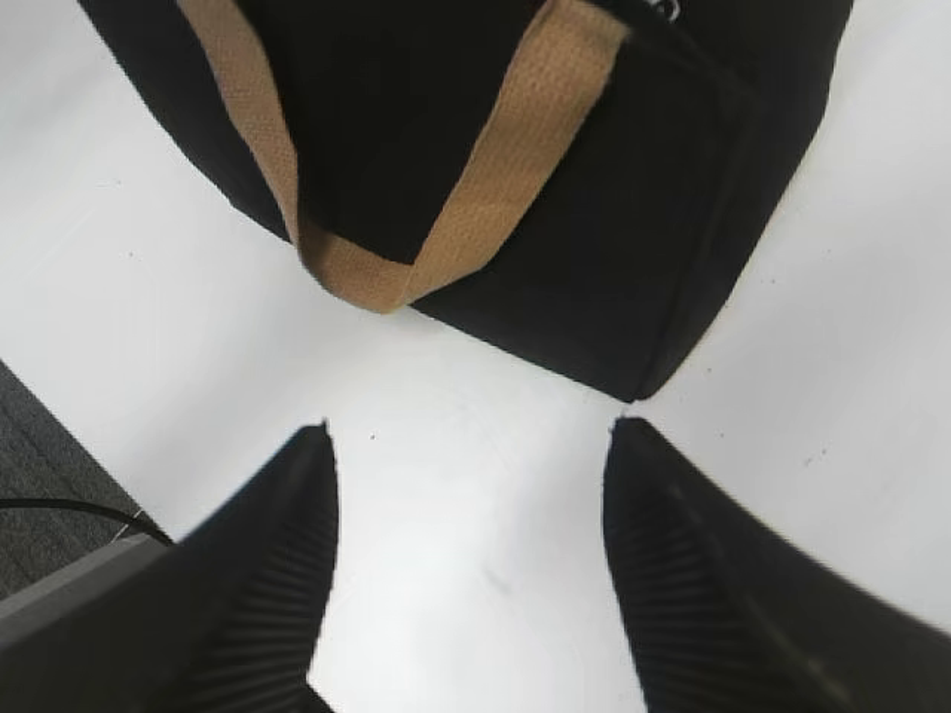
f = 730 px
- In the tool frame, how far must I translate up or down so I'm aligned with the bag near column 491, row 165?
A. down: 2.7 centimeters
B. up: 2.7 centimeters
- B
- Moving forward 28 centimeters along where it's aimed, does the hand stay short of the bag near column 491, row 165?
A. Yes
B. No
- B
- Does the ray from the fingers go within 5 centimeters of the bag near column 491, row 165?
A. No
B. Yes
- B
